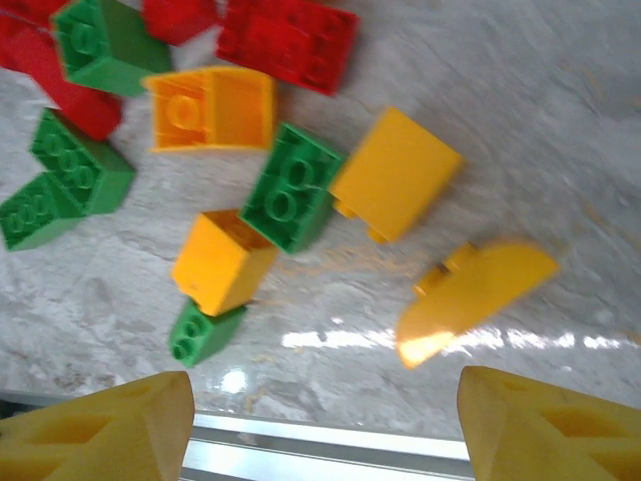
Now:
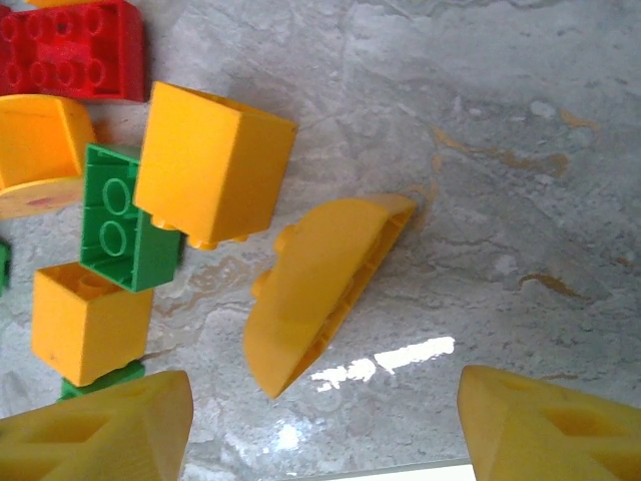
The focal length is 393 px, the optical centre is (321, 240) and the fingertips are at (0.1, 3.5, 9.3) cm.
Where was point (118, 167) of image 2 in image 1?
[306, 150]
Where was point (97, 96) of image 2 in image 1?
[301, 84]
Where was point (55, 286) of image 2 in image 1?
[217, 230]
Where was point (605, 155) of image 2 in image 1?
out of view
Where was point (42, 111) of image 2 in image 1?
[249, 84]
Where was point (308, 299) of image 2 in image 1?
[473, 311]
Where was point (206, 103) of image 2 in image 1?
[430, 137]
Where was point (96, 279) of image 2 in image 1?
[244, 231]
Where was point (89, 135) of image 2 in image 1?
[276, 111]
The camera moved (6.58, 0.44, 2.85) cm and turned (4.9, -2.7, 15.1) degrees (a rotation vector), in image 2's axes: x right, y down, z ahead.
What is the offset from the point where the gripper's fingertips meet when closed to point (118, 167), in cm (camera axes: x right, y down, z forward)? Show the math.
In image 1: (306, 150)
Lens distortion: small
With the camera's turn undone = (306, 150) rotated by (-4.9, 2.7, -15.1) degrees = (306, 189)
Parallax in x = 306 - 118 = 188 px
Pixels from centre = 306 - 321 = -15 px
Depth = (focal length · move right - pixels from centre · move ahead) / parallax = (393 · 6.58 - (-15) · 2.85) / 188 = (2585.94 - (-42.75)) / 188 = 2628.69 / 188 = 14.0 cm
Right of the camera = (x - centre x) · depth / focal length = (118 - 321) · 14.0 / 393 = -7.2 cm
Down from the camera = (y - centre y) · depth / focal length = (167 - 240) · 14.0 / 393 = -2.6 cm
From the fingertips = (right, down, depth) - fingertips = (-7.2, -2.6, 14.0) - (0.1, 3.5, 9.3) = (-7.3, -6.1, 4.7) cm
Would the fingertips close on that exact spot? no
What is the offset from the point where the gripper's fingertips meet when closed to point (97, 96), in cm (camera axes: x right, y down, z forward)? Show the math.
In image 1: (301, 84)
Lens distortion: small
With the camera's turn undone = (301, 84) rotated by (-4.9, 2.7, -15.1) degrees = (285, 130)
Parallax in x = 285 - 97 = 188 px
Pixels from centre = 285 - 321 = -36 px
Depth = (focal length · move right - pixels from centre · move ahead) / parallax = (393 · 6.58 - (-36) · 2.85) / 188 = (2585.94 - (-102.6)) / 188 = 2688.54 / 188 = 14.3 cm
Right of the camera ≈ -8.3 cm
Down from the camera ≈ -5.3 cm
From the fingertips = (right, down, depth) - fingertips = (-8.3, -5.3, 14.3) - (0.1, 3.5, 9.3) = (-8.4, -8.8, 5.0) cm
Would the fingertips close on that exact spot? no
